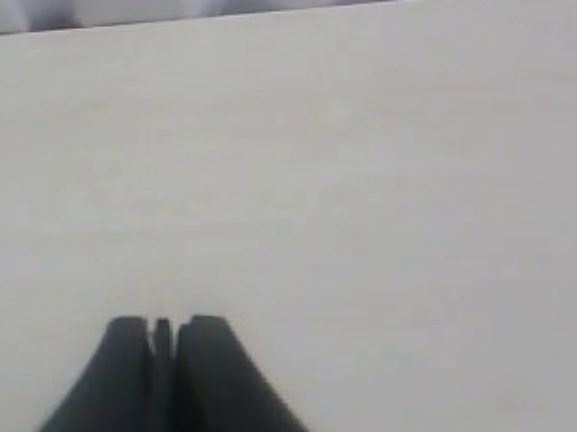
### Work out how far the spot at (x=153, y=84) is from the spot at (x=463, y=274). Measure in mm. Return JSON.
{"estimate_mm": 252}

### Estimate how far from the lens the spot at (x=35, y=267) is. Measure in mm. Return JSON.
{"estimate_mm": 441}

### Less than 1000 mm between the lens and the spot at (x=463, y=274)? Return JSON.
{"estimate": true}

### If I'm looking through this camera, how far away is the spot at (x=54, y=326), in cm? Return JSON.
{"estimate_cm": 40.8}

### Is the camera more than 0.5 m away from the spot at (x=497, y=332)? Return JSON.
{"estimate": false}

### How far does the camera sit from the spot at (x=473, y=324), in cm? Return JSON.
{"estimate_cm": 41.4}

